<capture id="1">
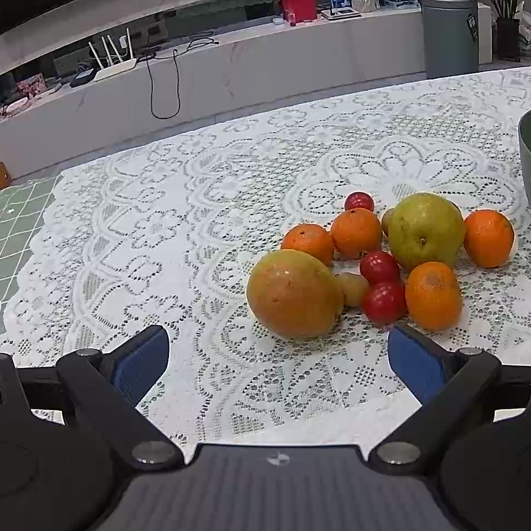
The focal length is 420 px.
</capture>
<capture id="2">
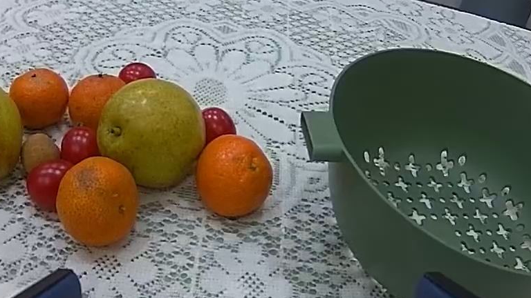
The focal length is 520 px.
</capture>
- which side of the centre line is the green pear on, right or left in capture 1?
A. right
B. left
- A
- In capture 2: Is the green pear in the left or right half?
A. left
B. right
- A
